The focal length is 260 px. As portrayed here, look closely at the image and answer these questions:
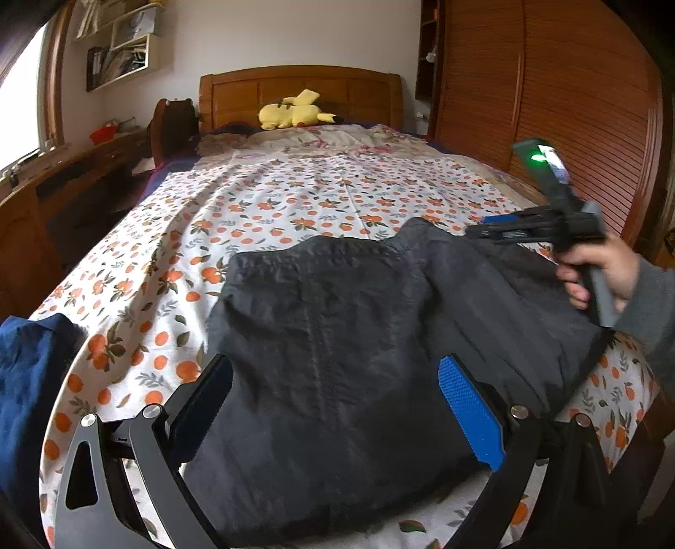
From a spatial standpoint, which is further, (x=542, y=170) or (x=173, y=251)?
(x=173, y=251)

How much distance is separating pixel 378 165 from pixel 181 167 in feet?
2.692

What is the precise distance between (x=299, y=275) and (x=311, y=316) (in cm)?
7.5

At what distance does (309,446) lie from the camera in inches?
5.31

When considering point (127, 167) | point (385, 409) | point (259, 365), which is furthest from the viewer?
point (127, 167)

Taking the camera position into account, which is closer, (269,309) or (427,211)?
(269,309)

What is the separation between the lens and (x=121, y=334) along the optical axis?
229 mm

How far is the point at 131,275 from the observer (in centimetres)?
34.3

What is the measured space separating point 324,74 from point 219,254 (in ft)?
5.753

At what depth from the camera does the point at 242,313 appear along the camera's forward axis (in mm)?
245

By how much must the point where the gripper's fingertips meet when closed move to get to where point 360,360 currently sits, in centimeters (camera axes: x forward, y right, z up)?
(7.5, 1.9, -2.8)

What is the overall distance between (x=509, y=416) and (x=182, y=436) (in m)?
0.102

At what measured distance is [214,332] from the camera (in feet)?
0.744

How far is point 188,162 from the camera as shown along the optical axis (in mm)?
929

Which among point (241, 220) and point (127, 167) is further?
point (127, 167)

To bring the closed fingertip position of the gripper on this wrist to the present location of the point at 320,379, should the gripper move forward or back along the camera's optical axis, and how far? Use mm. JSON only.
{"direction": "forward", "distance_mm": 54}

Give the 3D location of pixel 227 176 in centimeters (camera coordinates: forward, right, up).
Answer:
(72.1, -34.8, 34.0)

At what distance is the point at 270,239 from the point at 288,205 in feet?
0.503

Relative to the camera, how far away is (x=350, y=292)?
29.2cm

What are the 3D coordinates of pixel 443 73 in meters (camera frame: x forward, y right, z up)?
(1.185, 0.701, 1.389)

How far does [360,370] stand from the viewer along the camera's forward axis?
19.4 cm

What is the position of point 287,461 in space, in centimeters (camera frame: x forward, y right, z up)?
(12.6, -2.9, -10.5)

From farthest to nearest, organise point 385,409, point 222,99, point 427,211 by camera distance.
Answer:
point 222,99 > point 427,211 > point 385,409

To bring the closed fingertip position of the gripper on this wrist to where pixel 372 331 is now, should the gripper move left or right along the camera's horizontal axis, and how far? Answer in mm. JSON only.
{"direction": "right", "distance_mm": 33}

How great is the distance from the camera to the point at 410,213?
0.551 metres

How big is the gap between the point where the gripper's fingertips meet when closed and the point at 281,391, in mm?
70

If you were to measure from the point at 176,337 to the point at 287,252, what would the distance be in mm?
187
